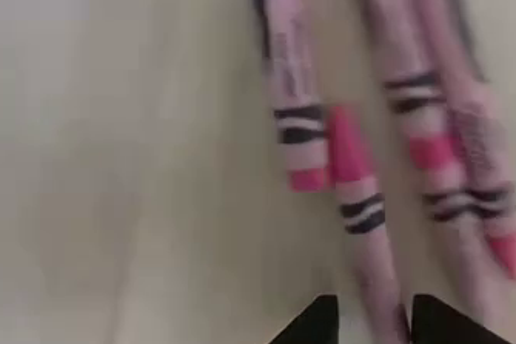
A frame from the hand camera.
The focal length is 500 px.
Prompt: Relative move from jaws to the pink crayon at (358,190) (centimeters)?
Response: left by 0.5 / up by 2.8 / back by 0.0

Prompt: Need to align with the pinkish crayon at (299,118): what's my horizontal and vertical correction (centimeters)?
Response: left by 1.7 / up by 4.2

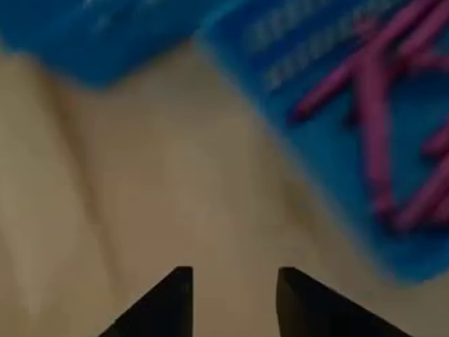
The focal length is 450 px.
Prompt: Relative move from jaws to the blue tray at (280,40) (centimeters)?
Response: right by 2.2 / up by 5.9 / forward by 9.4

